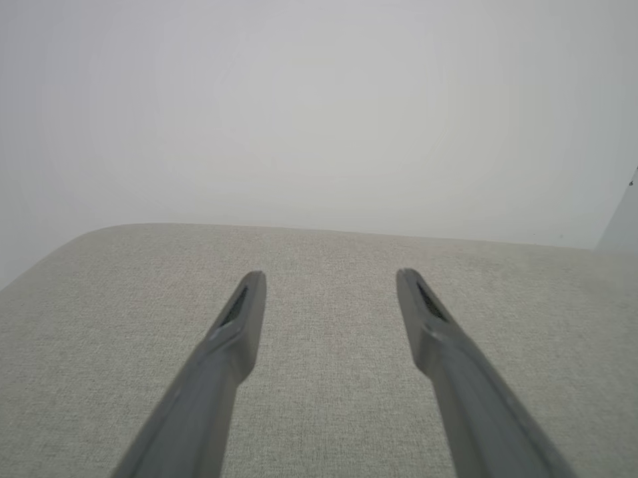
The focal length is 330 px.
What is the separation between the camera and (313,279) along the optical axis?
382 mm

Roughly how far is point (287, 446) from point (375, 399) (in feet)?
0.233

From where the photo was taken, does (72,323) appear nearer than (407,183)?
Yes

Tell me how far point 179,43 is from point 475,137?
543 millimetres

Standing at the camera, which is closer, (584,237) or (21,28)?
(21,28)

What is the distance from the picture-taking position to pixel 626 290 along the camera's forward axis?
15.75 inches

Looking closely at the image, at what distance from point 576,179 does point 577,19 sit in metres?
0.308

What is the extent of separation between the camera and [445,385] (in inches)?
2.87

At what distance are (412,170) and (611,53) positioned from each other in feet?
1.346

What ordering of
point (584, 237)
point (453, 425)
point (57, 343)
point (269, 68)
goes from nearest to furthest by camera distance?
1. point (453, 425)
2. point (57, 343)
3. point (269, 68)
4. point (584, 237)

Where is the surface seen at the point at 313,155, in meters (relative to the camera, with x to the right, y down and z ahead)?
(-0.010, -0.159, 0.621)

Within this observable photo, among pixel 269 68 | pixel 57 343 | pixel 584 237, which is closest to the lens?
pixel 57 343

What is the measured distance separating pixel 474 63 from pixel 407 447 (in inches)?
23.27

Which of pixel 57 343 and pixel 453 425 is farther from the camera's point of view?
pixel 57 343

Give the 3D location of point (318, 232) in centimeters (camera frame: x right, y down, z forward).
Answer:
(-0.1, -1.1, 51.9)

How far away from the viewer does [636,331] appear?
1.069 feet

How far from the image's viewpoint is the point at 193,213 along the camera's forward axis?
66.5 cm

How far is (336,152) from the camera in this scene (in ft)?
2.036

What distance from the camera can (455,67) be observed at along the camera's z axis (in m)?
0.553

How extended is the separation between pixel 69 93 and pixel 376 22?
522 mm

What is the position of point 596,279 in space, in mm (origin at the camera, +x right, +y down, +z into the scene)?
(367, 54, 418)

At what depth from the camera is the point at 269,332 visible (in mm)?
307

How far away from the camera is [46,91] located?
55.4cm
